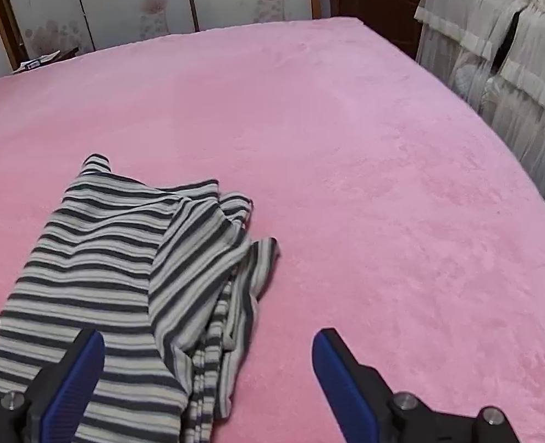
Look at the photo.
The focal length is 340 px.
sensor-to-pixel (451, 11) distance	111 cm
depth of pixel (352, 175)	38 cm
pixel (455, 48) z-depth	115 cm
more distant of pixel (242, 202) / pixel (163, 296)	Pixel (242, 202)
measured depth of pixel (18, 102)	85 cm
